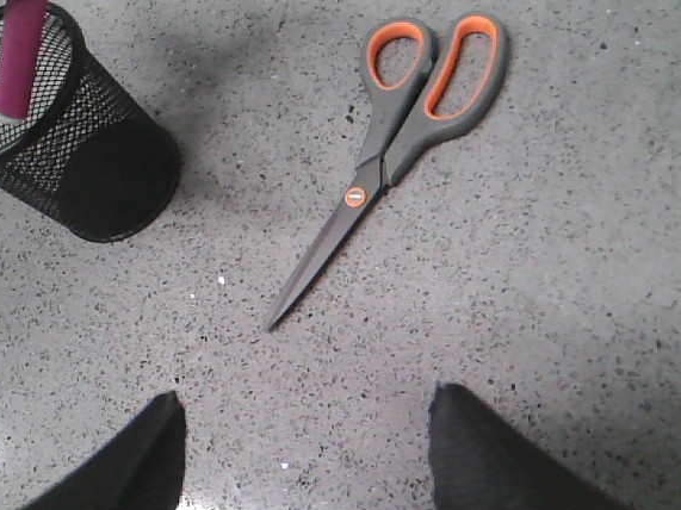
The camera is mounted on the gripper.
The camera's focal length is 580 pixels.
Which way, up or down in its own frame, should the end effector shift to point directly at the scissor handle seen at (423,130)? The gripper should go up.
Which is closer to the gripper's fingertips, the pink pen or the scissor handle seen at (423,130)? The pink pen is the closer one.
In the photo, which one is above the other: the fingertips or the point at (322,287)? In the photo, the point at (322,287) is above the fingertips.
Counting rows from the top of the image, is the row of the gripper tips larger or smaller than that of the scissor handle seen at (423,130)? The row number is larger for the gripper tips.
